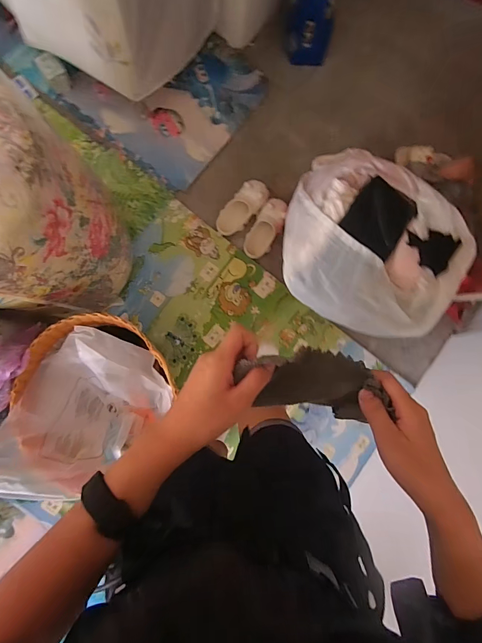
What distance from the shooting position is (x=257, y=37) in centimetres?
136.2

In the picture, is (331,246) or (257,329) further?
(257,329)

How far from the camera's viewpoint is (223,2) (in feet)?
3.90

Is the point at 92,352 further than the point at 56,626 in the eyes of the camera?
Yes

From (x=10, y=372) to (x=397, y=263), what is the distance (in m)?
1.04

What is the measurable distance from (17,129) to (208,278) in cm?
73.8

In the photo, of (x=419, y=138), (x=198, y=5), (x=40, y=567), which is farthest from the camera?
(x=419, y=138)

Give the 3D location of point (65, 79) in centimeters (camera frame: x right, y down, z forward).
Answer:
(-61.4, -84.6, 121.6)

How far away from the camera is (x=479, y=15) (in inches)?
57.14

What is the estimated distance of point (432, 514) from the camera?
322 millimetres

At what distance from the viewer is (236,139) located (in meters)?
1.35

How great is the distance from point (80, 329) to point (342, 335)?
89.5 centimetres

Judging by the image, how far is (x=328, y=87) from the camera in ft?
4.68

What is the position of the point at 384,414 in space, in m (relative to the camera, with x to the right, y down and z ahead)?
(0.143, 0.092, 0.355)

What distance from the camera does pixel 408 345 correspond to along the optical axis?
137.3 cm

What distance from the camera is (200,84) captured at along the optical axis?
1314 millimetres

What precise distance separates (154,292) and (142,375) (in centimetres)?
41.5

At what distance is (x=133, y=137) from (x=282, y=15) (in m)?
0.70

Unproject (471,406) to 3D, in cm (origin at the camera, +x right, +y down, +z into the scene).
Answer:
(81.6, 30.2, 127.4)

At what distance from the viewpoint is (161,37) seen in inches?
41.57

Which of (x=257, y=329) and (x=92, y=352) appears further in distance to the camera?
(x=257, y=329)

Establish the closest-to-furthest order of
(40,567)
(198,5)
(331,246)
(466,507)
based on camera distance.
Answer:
(40,567) → (466,507) → (331,246) → (198,5)

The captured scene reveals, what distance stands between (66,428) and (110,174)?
87.3 centimetres
